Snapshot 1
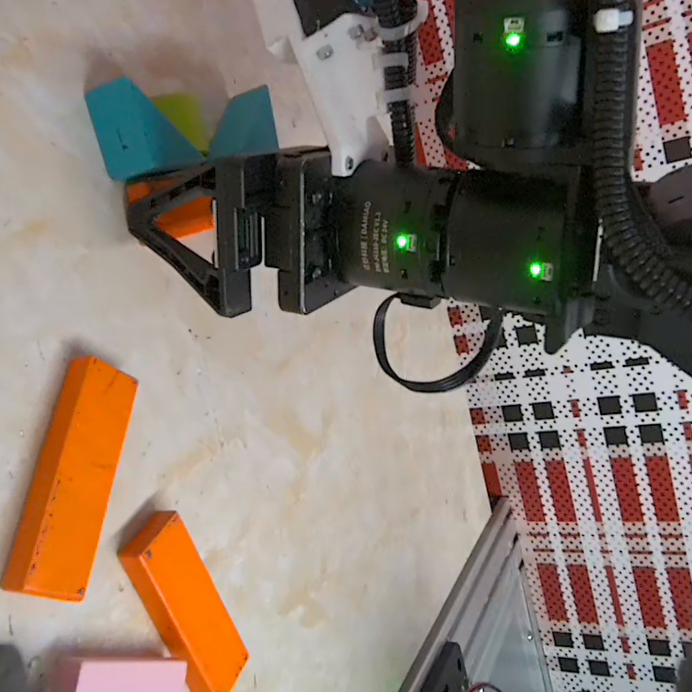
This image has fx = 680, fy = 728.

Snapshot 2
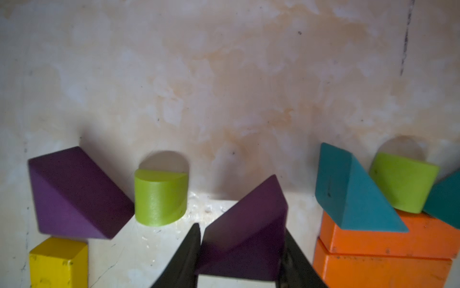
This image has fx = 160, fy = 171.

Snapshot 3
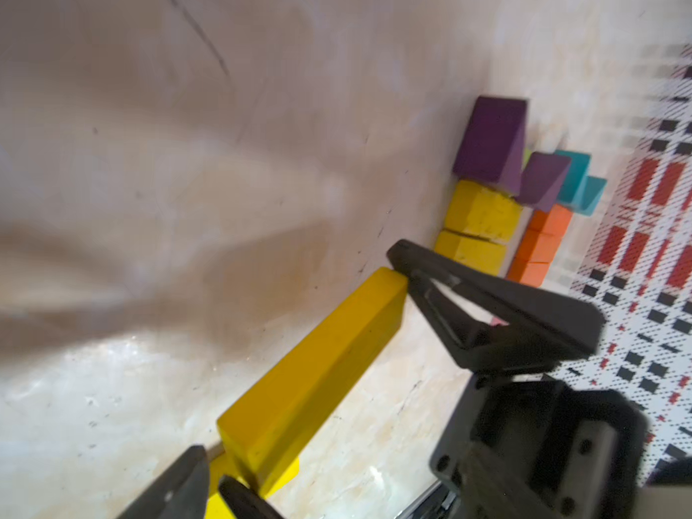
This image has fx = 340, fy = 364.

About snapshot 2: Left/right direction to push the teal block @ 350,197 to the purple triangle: left.
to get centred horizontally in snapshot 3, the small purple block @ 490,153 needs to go left.
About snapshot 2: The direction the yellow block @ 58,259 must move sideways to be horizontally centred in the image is right.
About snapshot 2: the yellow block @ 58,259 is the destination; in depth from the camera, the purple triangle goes farther
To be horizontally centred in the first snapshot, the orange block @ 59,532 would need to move right.
